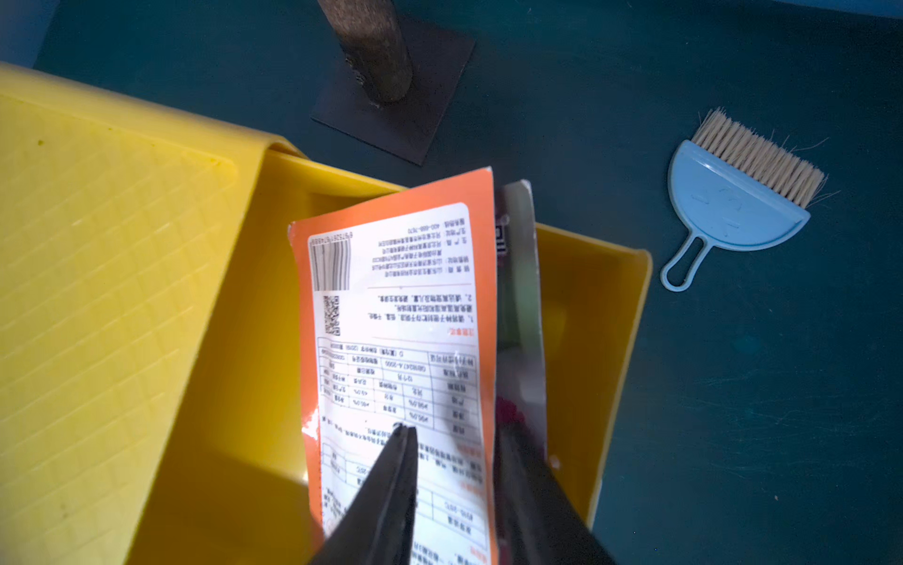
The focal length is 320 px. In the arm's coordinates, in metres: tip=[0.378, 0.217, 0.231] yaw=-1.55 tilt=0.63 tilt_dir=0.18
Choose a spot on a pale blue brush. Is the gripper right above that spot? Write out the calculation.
Pale blue brush: at (733, 195)
Going straight down, the gripper lands at: (467, 452)
Offset right in the picture: about 0.235 m
Offset up in the picture: about 0.149 m
Picture right, in the arm's axes = (cos(yaw), sin(yaw)) = (cos(-1.55), sin(-1.55)) = (0.021, -1.000)
Picture up, in the arm's axes = (-sin(yaw), cos(yaw)) = (1.000, 0.021)
Move = offset right * picture right + offset up * picture up = 0.235 * (0.021, -1.000) + 0.149 * (1.000, 0.021) = (0.154, -0.232) m
New position = tip + move = (0.378, 0.217) + (0.154, -0.232) = (0.532, -0.015) m
Distance to move = sqrt(0.154^2 + (-0.232)^2) = 0.278 m
Lined up (within 0.02 m)? 0.278 >= 0.02, so no
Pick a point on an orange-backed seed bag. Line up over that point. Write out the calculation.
Orange-backed seed bag: at (401, 303)
Going straight down, the gripper lands at: (467, 452)
Offset right in the picture: about -0.026 m
Offset up in the picture: about 0.043 m
Picture right, in the arm's axes = (cos(yaw), sin(yaw)) = (cos(-1.55), sin(-1.55)) = (0.021, -1.000)
Picture up, in the arm's axes = (-sin(yaw), cos(yaw)) = (1.000, 0.021)
Move = offset right * picture right + offset up * picture up = -0.026 * (0.021, -1.000) + 0.043 * (1.000, 0.021) = (0.042, 0.027) m
New position = tip + move = (0.378, 0.217) + (0.042, 0.027) = (0.420, 0.244) m
Distance to move = sqrt(0.042^2 + 0.027^2) = 0.050 m
Lined up before the move (within 0.02 m)? 0.050 >= 0.02, so no
